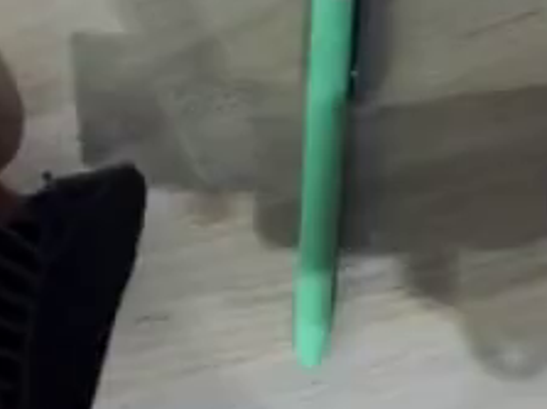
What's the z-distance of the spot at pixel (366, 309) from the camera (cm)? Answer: ~26.2 cm
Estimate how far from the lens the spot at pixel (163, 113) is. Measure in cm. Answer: ~24.4 cm
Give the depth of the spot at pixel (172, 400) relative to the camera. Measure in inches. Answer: ~11.4 in
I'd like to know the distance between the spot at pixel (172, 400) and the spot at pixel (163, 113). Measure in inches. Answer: ~3.8 in
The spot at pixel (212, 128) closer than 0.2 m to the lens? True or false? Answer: False
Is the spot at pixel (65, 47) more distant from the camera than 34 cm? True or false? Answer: False
